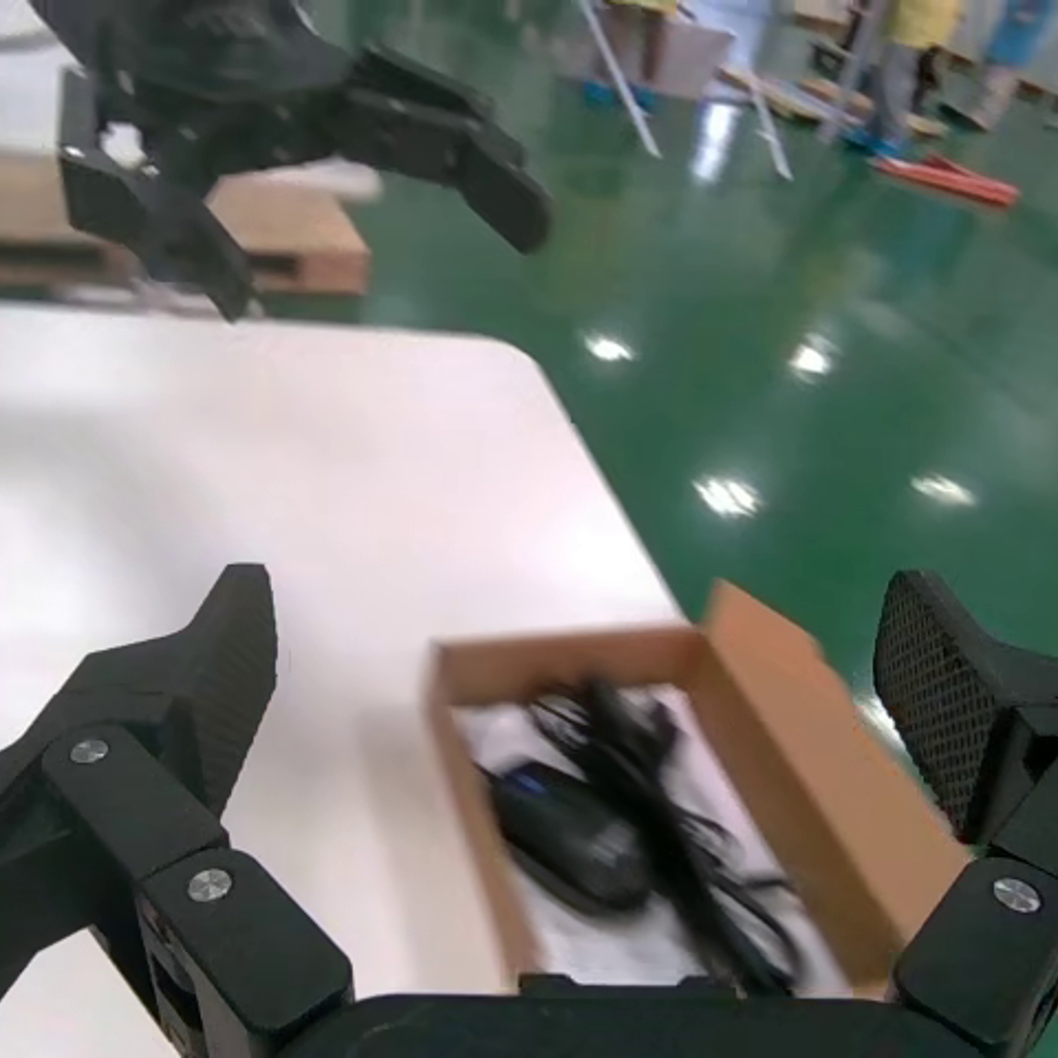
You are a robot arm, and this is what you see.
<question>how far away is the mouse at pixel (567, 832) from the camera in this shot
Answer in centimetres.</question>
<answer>approximately 48.3cm</answer>
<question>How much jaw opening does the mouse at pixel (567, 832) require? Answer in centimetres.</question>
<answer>approximately 5.3cm</answer>
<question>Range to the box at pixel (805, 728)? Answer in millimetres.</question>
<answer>approximately 540mm</answer>
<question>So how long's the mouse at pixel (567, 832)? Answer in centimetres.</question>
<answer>approximately 10.5cm</answer>
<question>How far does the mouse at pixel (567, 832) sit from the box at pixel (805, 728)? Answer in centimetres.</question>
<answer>approximately 15.3cm</answer>
